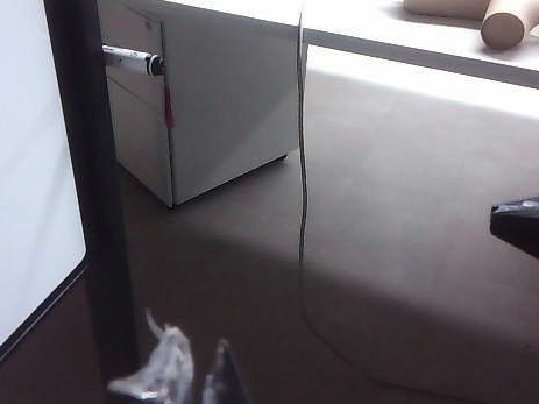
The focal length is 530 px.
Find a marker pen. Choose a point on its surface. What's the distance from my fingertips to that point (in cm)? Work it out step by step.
Where the fingertips would meet: pixel (199, 362), depth: about 9.5 cm
Marker pen: pixel (134, 59), depth: about 39.9 cm
Ahead = object depth - fingertip depth = 39.9 - 9.5 = 30.4 cm
Right of the fingertips: about -7.9 cm
Down from the fingertips: about -10.6 cm
Straight-line distance = sqrt(ahead^2 + right^2 + down^2) = sqrt(30.4^2 + (-7.9)^2 + (-10.6)^2) = 33.2 cm
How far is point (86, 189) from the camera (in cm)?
43.9
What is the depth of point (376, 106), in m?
2.156
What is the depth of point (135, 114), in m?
1.473
